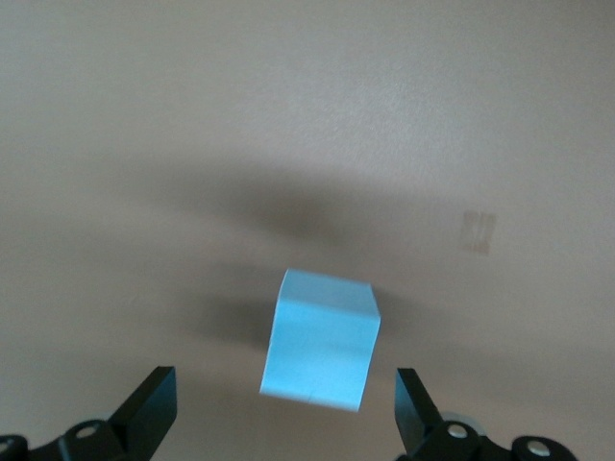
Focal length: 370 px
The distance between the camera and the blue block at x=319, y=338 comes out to 227 mm.
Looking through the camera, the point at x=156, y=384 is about 133 mm away.
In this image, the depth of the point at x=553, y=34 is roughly 237 mm.
